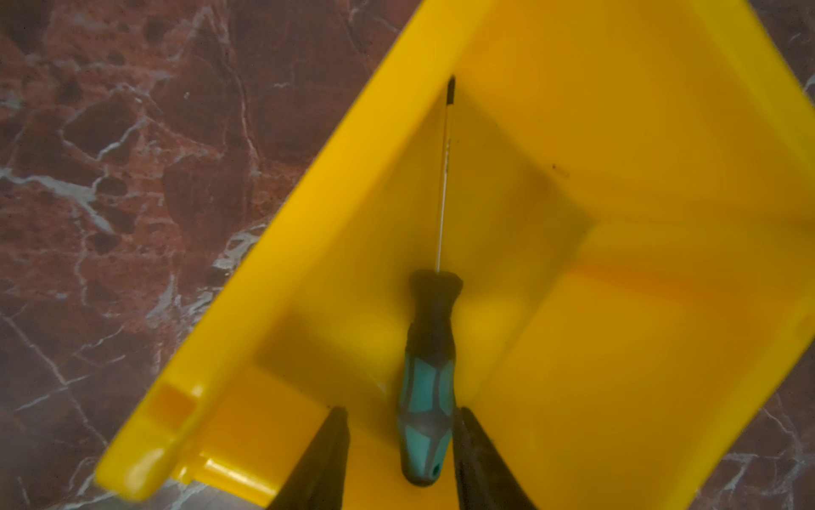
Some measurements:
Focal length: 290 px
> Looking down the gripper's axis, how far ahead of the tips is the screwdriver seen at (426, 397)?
0.6 in from the fingertips.
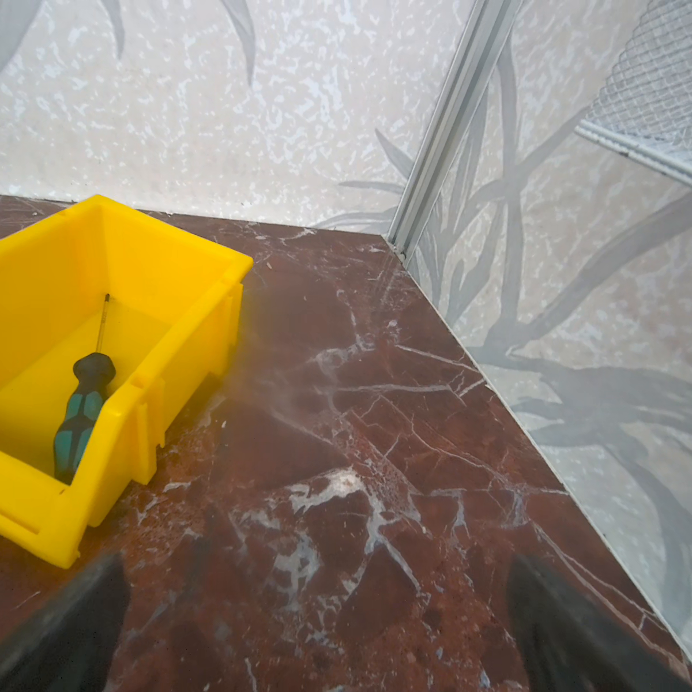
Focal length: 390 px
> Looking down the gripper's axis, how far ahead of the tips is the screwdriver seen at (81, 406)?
4.7 in from the fingertips.
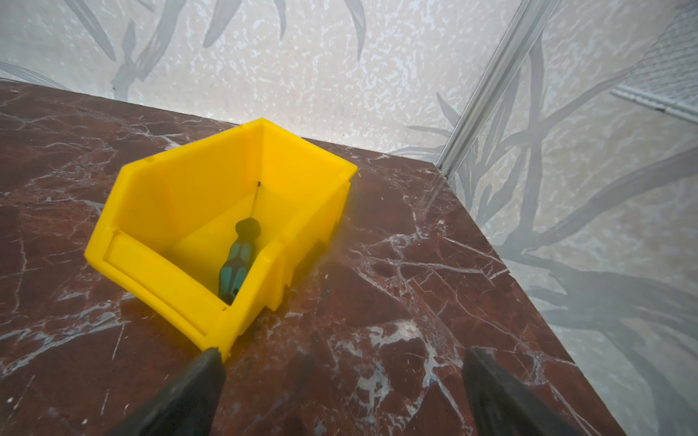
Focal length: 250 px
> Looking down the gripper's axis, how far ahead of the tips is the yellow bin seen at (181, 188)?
5.4 in from the fingertips.
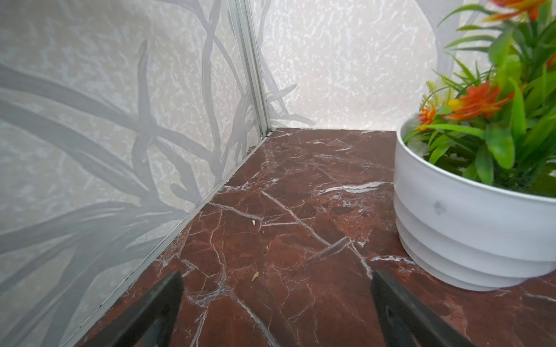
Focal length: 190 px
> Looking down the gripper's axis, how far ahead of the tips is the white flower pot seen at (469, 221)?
1.2 in from the fingertips.
